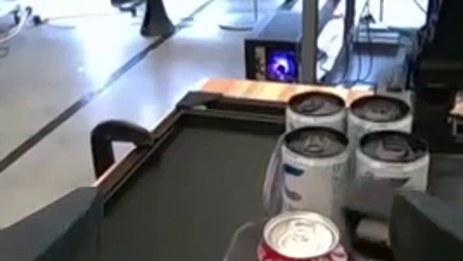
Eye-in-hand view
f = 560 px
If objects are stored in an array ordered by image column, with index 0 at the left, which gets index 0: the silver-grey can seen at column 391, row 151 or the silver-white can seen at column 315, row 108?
the silver-white can
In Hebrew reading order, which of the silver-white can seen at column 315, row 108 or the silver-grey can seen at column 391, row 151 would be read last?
the silver-white can
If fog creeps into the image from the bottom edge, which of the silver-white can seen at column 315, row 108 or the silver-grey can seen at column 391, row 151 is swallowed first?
the silver-grey can
